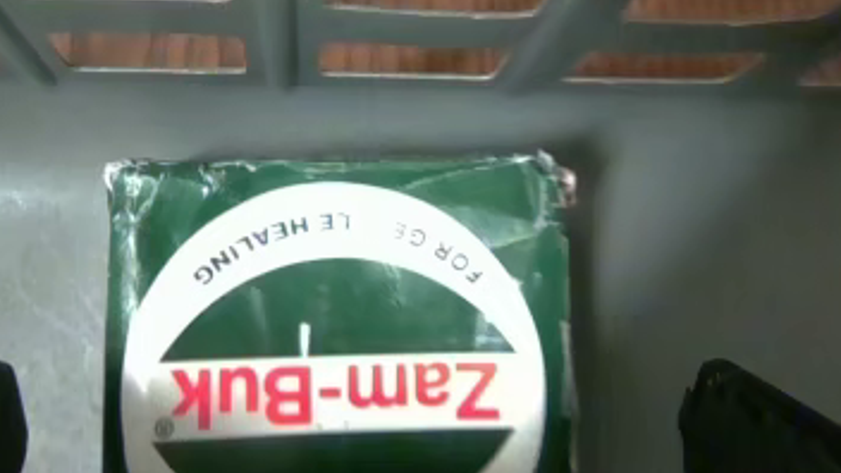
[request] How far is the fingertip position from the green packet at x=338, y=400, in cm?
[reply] Measured from the fingertips, the green packet at x=338, y=400 is 0.4 cm away.
